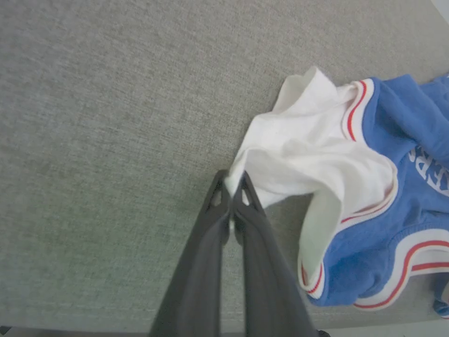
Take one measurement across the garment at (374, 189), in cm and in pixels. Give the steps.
Actual span ~ 15.9 cm
Edge pixels: (374, 77), (376, 309)
Span in the image = sqrt((376 - 374)**2 + (309 - 77)**2) = 232 px
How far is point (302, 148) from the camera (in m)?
0.130
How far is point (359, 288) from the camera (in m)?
0.134
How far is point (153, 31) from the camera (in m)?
0.110
